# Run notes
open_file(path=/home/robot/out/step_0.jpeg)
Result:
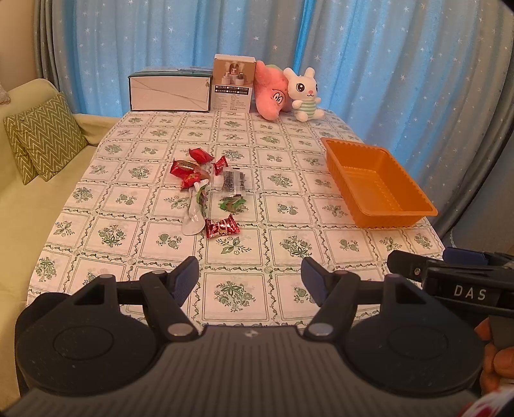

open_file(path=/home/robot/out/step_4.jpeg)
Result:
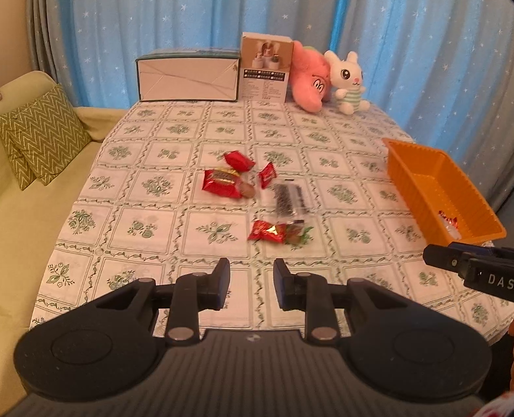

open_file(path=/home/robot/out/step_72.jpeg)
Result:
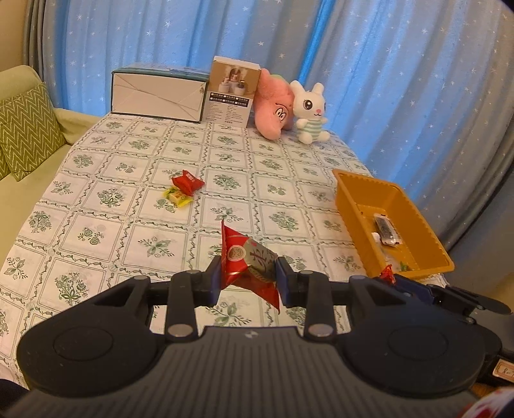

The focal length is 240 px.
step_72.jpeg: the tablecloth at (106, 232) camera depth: 30.6 centimeters
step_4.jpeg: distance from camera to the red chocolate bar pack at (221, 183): 34.8 centimeters
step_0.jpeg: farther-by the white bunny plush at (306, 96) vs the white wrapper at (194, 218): 33.9 centimeters
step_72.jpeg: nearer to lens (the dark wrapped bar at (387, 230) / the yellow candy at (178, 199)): the yellow candy
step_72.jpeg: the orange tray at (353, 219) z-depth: 41.2 centimeters
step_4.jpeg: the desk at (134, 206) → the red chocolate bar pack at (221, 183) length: 13.5 centimeters
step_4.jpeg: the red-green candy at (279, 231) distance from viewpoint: 30.9 centimeters
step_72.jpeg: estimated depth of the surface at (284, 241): 38.5 centimeters
